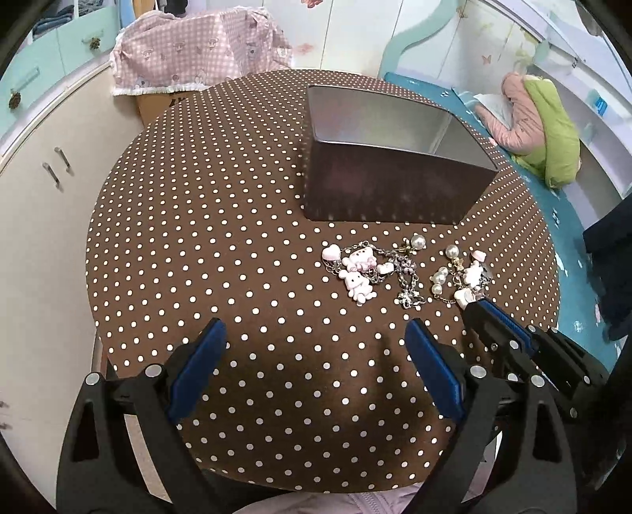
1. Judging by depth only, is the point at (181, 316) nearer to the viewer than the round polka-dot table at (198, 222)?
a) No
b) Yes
b) Yes
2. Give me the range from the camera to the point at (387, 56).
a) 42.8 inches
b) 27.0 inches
a) 42.8 inches
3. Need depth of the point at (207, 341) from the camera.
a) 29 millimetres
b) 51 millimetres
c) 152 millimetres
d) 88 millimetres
d) 88 millimetres
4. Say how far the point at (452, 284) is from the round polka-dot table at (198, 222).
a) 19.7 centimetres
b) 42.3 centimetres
a) 19.7 centimetres
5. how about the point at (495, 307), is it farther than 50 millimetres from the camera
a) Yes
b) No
a) Yes
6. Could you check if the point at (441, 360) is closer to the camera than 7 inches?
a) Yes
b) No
a) Yes
